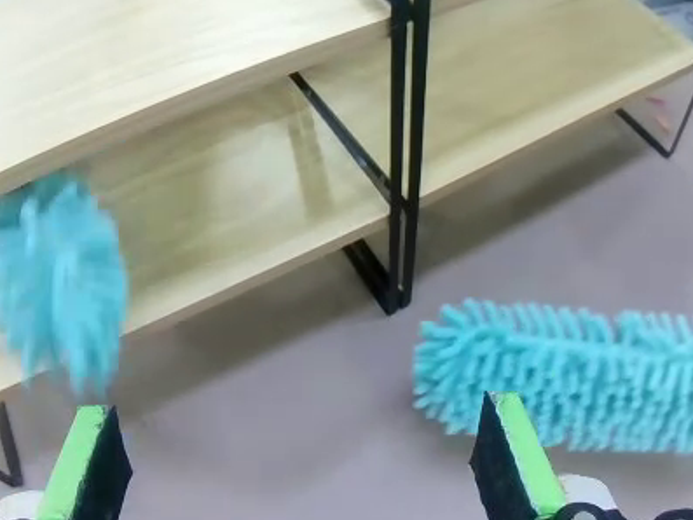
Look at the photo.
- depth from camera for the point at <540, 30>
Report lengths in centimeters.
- around 60.4 centimeters
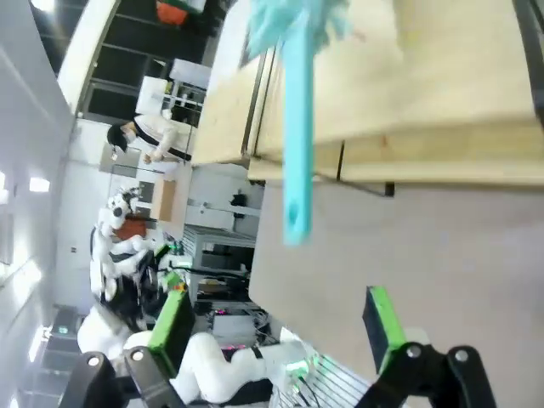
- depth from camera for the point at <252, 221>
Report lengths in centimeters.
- around 316.6 centimeters
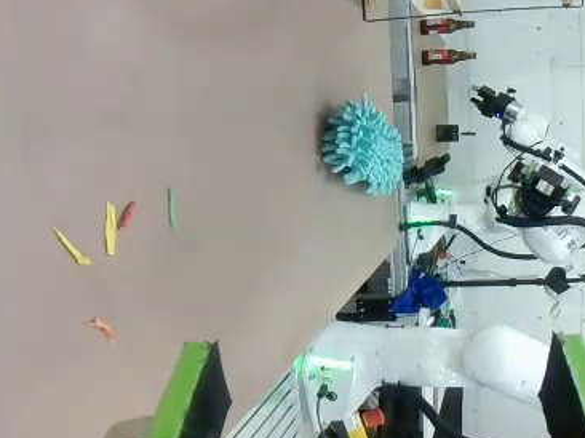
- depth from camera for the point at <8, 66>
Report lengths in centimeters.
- around 25.9 centimeters
